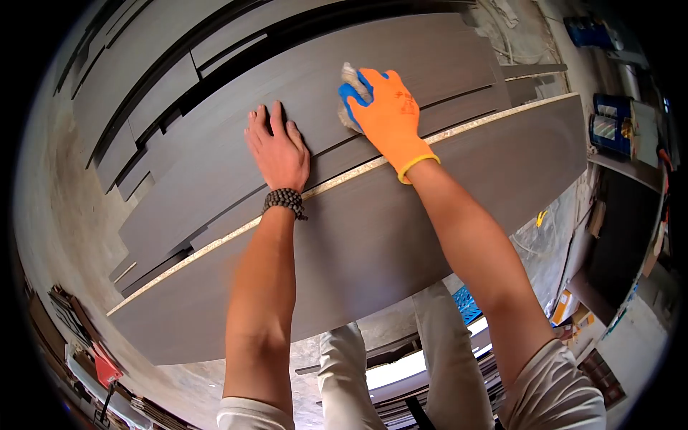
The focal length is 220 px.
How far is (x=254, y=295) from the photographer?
0.23m

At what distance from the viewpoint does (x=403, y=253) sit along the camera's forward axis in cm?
56.3

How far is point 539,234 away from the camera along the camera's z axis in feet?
3.36

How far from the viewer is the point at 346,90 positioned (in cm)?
30.4

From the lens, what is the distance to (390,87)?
27.5 cm

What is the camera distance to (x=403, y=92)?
0.28m

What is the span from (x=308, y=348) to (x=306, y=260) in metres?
0.79

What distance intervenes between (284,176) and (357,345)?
55.1 cm

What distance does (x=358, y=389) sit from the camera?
43.3 cm

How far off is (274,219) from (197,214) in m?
0.26

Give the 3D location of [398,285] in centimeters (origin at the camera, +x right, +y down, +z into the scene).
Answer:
(13.7, 18.6, 60.9)

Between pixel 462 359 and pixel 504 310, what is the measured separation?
31.1 cm

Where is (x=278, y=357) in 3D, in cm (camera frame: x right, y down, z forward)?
(-8.5, 16.1, 21.2)

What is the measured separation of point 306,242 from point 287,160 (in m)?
0.21

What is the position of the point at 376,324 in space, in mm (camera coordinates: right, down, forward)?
(127, 521, 1022)

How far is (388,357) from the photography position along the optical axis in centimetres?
111.0

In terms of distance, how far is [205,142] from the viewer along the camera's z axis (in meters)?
0.37

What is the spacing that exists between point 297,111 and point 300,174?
0.13m
